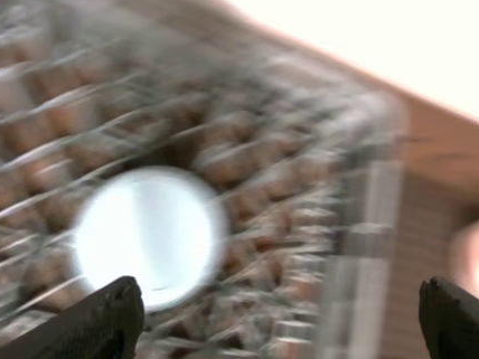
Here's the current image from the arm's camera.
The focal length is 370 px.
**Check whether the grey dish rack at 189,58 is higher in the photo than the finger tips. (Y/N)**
Y.

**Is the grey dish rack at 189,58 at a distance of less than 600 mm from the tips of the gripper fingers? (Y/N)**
Y.

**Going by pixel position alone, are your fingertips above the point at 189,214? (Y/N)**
N.

